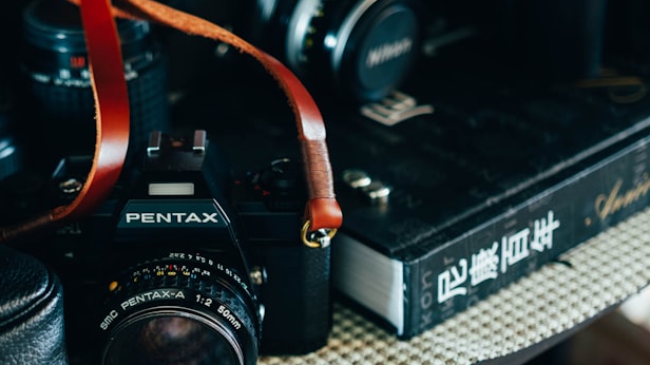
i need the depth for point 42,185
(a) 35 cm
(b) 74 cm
b
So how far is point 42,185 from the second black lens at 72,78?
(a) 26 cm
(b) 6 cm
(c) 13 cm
b
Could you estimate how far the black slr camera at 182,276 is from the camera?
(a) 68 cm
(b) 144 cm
a
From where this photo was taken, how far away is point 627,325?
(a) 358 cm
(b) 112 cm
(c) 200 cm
b
